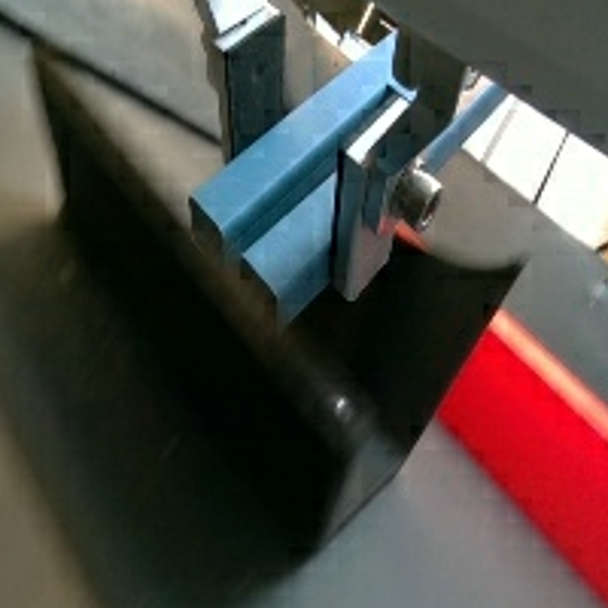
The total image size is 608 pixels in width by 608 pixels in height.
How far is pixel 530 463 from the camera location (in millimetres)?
247

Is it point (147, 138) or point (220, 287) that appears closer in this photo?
point (220, 287)

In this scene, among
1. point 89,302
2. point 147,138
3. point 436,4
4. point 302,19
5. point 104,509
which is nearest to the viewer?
point 436,4

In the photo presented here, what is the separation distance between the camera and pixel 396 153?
0.351 ft

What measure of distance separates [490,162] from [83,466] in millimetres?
679

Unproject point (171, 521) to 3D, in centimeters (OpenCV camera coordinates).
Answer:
(-2.7, 3.4, 9.6)

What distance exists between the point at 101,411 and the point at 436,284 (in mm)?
118

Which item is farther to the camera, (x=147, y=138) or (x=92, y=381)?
(x=147, y=138)

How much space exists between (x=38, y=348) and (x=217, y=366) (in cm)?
4.2

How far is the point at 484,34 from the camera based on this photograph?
0.064 m

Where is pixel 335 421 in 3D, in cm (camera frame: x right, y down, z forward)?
(0.6, 1.6, 8.5)

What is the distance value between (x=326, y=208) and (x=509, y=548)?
0.144 m

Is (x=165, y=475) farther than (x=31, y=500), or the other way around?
(x=165, y=475)

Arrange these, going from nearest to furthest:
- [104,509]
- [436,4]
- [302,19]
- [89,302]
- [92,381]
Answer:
[436,4], [104,509], [92,381], [89,302], [302,19]

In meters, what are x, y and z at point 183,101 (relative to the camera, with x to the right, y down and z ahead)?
(-0.104, -0.131, 0.405)

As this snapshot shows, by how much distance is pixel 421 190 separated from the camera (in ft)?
0.356

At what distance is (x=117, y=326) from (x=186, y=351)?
2.8 centimetres

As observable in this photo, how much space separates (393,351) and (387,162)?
0.083m

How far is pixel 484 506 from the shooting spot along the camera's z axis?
222 millimetres

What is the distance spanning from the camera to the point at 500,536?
0.206 metres

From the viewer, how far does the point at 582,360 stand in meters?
0.527

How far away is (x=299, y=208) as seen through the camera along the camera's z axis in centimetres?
13.4

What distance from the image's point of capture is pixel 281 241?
0.128 meters
